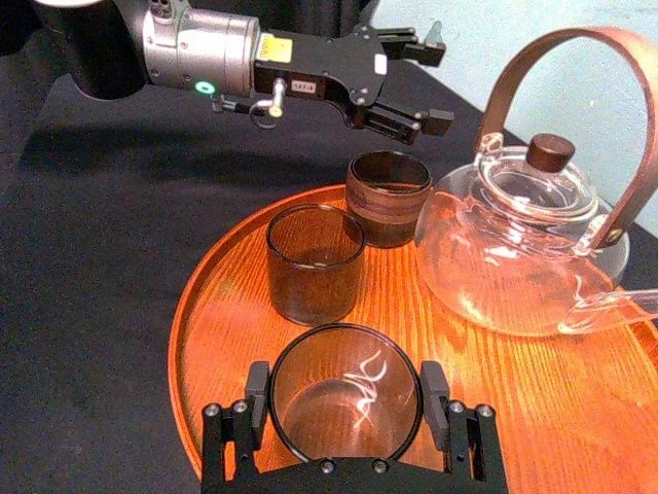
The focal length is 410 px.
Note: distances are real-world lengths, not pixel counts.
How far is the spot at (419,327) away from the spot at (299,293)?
9.1 cm
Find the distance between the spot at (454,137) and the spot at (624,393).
36.7 cm
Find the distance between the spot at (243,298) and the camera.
30.1 cm
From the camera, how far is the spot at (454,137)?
53.1 cm
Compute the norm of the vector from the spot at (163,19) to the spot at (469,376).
31.6 cm
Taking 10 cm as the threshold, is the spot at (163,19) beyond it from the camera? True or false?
true
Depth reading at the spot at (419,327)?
28.9 cm
